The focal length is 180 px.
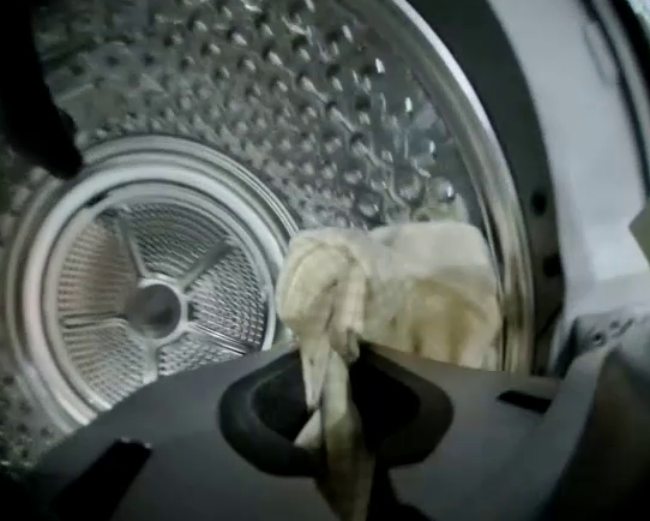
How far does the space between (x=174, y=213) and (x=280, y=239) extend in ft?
0.65

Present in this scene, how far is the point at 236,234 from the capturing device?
32.4cm

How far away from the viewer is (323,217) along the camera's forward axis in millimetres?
311

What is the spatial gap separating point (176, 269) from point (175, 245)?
0.133 feet

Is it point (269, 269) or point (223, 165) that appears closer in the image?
point (223, 165)

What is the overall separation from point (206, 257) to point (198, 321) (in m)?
0.11

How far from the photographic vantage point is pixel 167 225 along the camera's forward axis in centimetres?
24.8

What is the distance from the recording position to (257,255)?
0.34 metres

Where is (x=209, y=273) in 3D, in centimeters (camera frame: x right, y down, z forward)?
(-20.3, 2.3, 28.8)

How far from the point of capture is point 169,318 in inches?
9.13

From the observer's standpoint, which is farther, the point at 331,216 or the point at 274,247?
the point at 274,247

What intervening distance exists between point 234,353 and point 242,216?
25.2 cm

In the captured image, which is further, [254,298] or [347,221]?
[254,298]

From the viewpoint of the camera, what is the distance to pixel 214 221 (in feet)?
0.97

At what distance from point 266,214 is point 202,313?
21.5 cm

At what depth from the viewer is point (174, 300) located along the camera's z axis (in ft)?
0.79

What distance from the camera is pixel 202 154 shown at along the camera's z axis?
0.25 m

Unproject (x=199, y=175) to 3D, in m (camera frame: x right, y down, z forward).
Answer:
(-0.219, -0.146, 0.263)

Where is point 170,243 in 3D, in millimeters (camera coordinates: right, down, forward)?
(-257, -27, 250)

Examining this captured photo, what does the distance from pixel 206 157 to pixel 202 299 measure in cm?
24.5

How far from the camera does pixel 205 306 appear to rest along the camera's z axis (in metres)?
0.27
